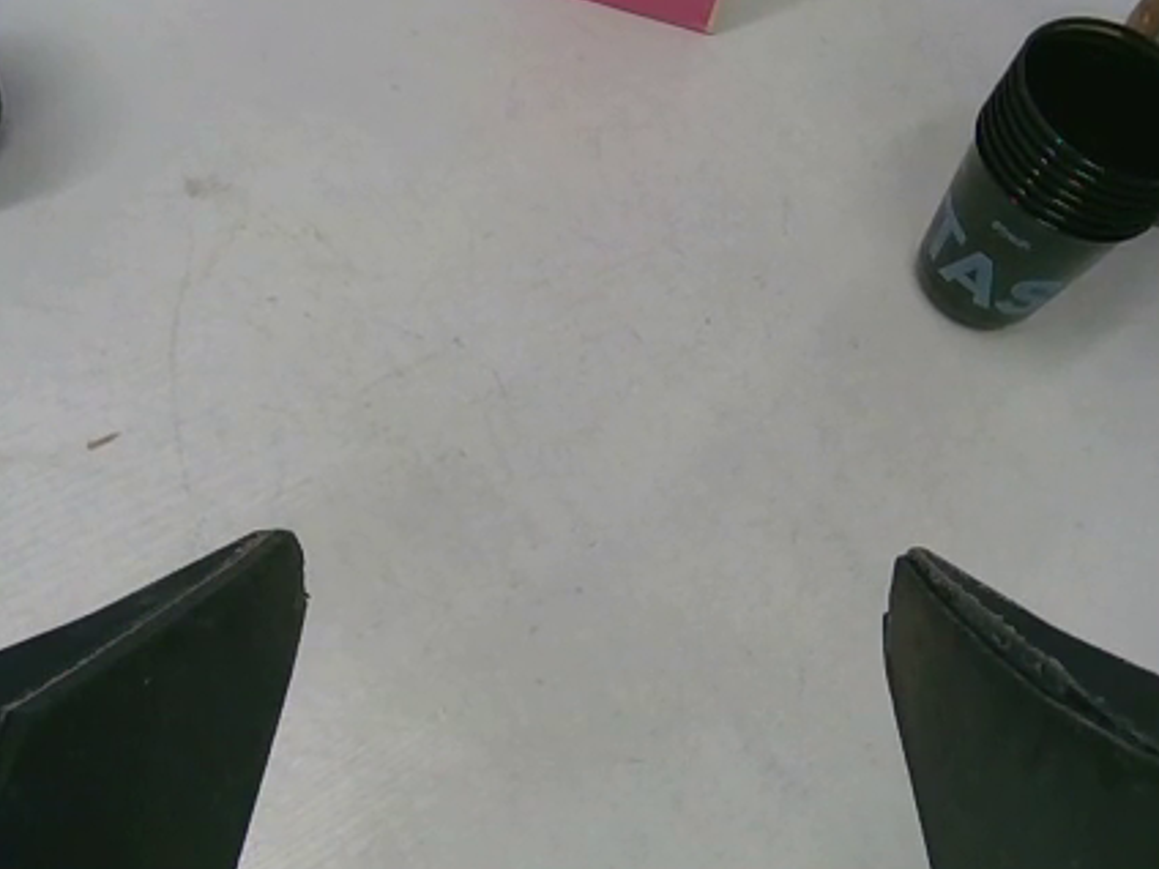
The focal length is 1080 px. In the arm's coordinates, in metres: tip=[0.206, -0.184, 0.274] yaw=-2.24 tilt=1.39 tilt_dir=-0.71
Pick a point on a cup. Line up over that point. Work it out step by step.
Cup: pixel (1059, 154)
Going straight down, the gripper lands at: (459, 841)
Gap right in the picture: about 0.203 m
Gap up in the picture: about 0.246 m
Picture right, in the arm's axes = (cos(yaw), sin(yaw)) = (cos(-2.24), sin(-2.24)) = (-0.620, -0.784)
Picture up, in the arm's axes = (-sin(yaw), cos(yaw)) = (0.784, -0.620)
Move = gap right * picture right + gap up * picture up = 0.203 * (-0.620, -0.784) + 0.246 * (0.784, -0.620) = (0.067, -0.312) m
Target = tip + move = (0.206, -0.184) + (0.067, -0.312) = (0.273, -0.496) m
Length of the move = sqrt(0.067^2 + (-0.312)^2) = 0.319 m
Lined up before the move (within 0.02 m)? 0.319 >= 0.02, so no
